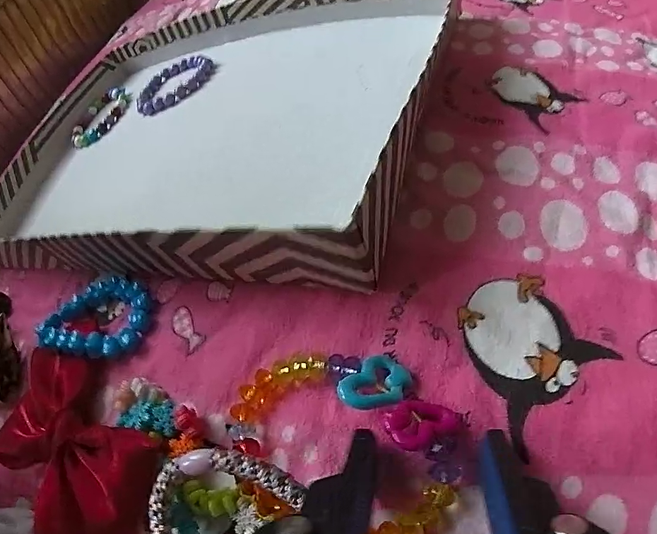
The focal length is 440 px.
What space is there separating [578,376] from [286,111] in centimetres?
19.6

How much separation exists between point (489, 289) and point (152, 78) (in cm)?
32.0

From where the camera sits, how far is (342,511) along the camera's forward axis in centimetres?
8.0

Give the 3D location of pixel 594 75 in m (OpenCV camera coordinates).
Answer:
(0.135, -0.112, 0.189)

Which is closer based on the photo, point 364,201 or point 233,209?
point 364,201

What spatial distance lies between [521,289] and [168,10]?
524 mm

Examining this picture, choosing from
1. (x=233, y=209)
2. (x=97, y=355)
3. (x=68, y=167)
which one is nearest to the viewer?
(x=97, y=355)

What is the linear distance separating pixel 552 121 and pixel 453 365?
12.8cm

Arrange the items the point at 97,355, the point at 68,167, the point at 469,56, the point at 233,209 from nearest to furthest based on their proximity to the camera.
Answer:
the point at 97,355 < the point at 233,209 < the point at 469,56 < the point at 68,167

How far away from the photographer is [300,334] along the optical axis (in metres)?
0.15

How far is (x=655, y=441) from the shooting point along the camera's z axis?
92mm

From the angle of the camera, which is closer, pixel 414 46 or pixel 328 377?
pixel 328 377

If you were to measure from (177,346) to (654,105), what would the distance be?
250 millimetres

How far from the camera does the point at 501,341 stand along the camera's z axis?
0.414 feet

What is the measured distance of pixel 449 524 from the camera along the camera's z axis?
101mm

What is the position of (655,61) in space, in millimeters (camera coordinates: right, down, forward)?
(182, -135, 186)

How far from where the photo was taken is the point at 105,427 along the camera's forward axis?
13.6 cm

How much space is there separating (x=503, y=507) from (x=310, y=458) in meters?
0.07

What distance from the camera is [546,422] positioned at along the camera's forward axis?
0.11 m

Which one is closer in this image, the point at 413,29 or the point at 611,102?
the point at 611,102

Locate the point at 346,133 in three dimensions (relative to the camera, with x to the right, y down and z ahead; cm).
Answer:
(0.7, -6.5, 20.4)

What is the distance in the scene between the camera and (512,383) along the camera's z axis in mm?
118

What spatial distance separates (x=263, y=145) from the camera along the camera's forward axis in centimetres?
21.9
